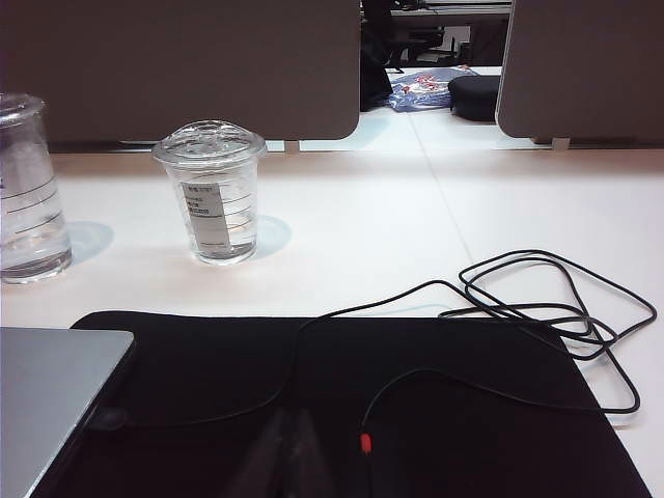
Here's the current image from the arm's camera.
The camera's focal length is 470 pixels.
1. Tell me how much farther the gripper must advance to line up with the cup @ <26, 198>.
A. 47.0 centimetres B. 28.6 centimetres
B.
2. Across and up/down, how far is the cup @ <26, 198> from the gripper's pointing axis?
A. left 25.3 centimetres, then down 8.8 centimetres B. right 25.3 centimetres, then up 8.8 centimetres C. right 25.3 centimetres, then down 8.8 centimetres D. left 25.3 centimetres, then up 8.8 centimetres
A.
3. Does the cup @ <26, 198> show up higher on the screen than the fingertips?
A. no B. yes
B.
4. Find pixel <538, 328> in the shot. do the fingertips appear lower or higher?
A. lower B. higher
A.
